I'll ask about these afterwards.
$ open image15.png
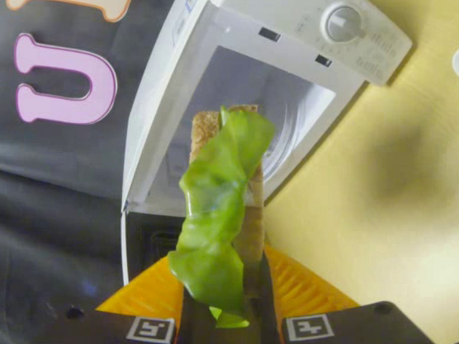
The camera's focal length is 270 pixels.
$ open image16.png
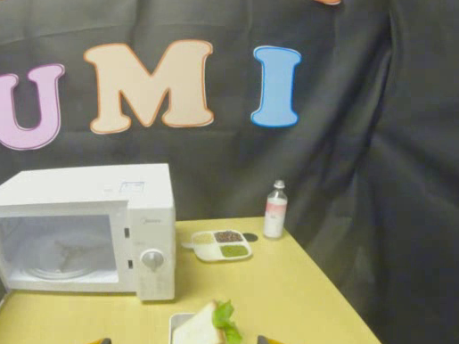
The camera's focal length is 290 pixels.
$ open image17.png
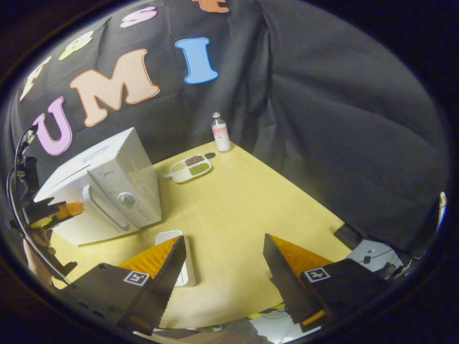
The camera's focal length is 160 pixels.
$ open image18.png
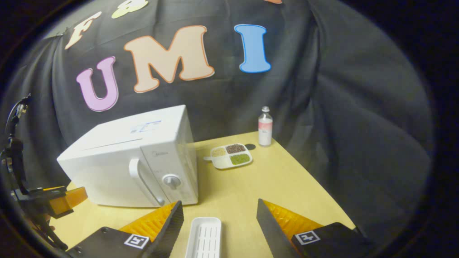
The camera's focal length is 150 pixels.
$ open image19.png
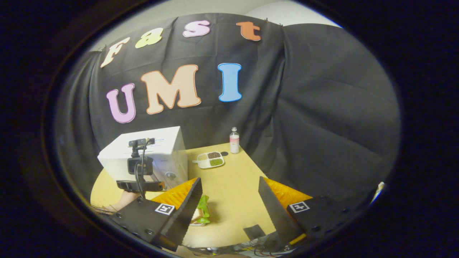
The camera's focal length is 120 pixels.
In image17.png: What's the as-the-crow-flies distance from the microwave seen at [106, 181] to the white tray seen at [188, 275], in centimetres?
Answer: Around 27.8cm.
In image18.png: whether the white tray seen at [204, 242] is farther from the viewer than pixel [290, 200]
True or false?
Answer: False.
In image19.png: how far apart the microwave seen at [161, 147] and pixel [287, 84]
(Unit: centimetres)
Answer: Estimated: 88.5cm.
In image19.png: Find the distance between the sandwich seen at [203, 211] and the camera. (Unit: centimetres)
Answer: It's about 26.1cm away.
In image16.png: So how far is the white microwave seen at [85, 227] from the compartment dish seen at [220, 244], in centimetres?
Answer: Somewhere around 39.0cm.
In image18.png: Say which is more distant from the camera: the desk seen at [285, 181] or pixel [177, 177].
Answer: That would be the desk seen at [285, 181].
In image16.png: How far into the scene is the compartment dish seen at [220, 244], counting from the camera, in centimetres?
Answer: Approximately 77.2cm.
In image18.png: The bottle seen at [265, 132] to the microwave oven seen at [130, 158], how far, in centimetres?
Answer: 51.4cm or so.
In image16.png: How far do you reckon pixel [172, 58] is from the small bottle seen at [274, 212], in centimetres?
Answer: It's about 58.8cm.
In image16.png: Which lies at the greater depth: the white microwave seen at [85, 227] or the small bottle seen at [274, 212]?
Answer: The small bottle is deeper.
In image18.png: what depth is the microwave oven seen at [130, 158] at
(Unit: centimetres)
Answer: Estimated at 25.0cm.
